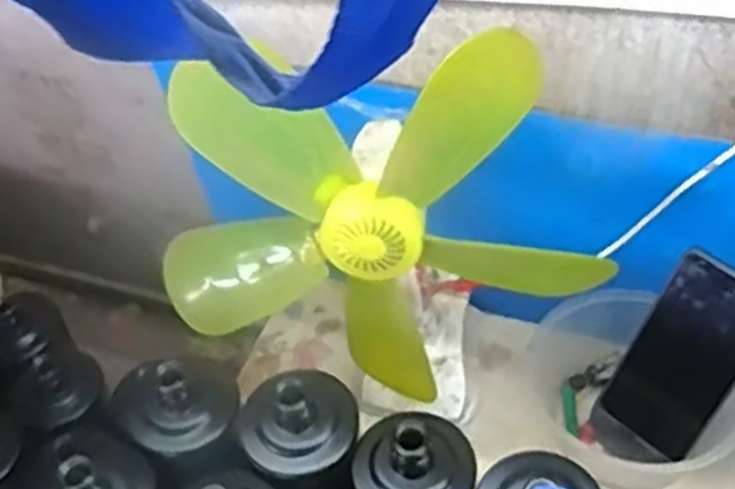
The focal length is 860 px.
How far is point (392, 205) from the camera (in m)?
0.530
